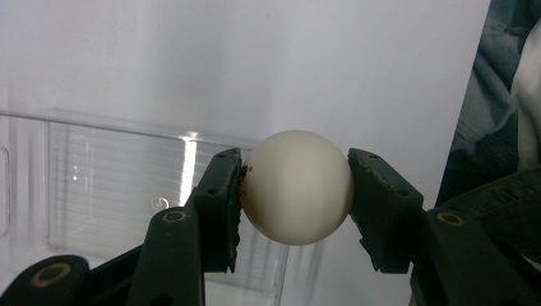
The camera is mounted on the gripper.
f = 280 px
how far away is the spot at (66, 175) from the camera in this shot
Seen from the camera, the spot at (66, 175) lies at a depth of 286 mm.
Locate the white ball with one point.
(296, 186)
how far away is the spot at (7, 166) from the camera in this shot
In camera coordinates, the spot at (7, 166) has a depth of 293 mm.
